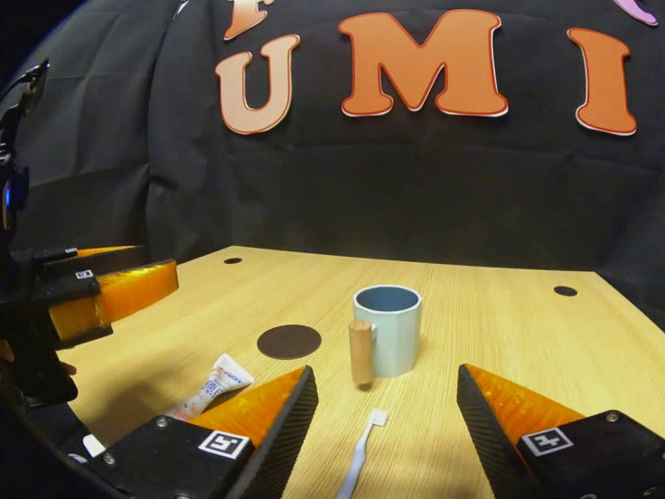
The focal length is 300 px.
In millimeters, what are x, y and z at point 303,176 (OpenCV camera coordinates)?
(-81, -213, 737)

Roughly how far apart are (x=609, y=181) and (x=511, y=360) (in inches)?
19.15

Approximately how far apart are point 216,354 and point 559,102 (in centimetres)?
77.3

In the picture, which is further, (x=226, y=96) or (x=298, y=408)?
(x=226, y=96)

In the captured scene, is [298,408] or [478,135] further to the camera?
[478,135]

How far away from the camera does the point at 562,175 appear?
43.7 centimetres

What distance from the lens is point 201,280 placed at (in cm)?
63.8

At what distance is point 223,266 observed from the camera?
74.5cm

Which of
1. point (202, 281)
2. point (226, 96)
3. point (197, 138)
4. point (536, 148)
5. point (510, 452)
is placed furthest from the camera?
point (197, 138)

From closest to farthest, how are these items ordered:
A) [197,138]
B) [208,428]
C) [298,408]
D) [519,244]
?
1. [208,428]
2. [298,408]
3. [519,244]
4. [197,138]

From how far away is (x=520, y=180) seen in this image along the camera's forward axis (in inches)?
19.36

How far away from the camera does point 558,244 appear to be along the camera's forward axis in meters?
0.51

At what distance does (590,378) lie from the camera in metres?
0.20

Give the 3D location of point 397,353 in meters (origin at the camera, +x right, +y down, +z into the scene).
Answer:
(0.064, 0.125, 0.282)

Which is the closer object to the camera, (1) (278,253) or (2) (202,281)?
(2) (202,281)

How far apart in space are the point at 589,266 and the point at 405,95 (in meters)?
0.62

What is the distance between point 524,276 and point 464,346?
0.32m

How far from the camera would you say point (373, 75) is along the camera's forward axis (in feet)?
1.73

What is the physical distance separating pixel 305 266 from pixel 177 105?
2.655 ft

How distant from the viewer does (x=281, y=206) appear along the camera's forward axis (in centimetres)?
81.5

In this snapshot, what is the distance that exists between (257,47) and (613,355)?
108.1cm

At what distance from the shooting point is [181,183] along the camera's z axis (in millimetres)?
891

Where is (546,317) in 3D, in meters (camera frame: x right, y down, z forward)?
(0.329, 0.125, 0.353)
